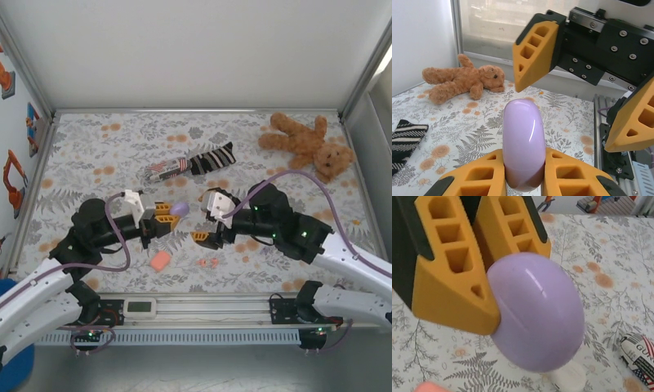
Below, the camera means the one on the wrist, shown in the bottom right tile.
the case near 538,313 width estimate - 0.031 metres
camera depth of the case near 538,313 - 0.102 metres
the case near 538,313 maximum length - 0.045 metres
